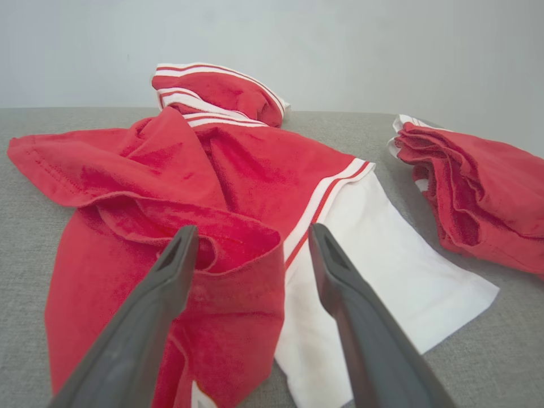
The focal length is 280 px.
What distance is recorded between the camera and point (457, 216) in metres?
0.179

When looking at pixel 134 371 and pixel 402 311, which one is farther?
pixel 402 311

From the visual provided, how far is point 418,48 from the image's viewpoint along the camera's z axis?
540mm

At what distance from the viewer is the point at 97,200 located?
0.545ft

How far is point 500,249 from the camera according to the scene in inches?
6.45

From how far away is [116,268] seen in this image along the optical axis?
144 millimetres

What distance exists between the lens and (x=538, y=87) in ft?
1.979

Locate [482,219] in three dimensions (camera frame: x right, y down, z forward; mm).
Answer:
(126, 9, 168)

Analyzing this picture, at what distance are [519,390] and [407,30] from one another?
578 millimetres

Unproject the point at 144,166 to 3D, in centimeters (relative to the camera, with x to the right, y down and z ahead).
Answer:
(-8.7, -2.6, 18.9)

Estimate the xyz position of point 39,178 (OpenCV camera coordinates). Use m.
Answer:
(-0.164, -0.019, 0.189)

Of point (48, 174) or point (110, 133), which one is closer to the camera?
point (48, 174)

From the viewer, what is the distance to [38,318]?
0.129 m

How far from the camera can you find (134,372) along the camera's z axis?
0.058m

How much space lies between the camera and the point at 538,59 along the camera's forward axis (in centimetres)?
57.2

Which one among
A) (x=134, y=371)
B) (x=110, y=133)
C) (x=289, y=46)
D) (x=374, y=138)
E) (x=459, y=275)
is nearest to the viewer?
(x=134, y=371)

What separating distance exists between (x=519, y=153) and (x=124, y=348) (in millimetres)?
326

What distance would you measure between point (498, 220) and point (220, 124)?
0.643ft

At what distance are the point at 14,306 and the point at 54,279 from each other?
0.023m

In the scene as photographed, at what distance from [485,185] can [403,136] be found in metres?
0.103

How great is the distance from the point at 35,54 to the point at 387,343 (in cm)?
67.7

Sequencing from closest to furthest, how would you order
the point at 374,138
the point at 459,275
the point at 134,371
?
the point at 134,371
the point at 459,275
the point at 374,138

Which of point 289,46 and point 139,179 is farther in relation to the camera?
point 289,46
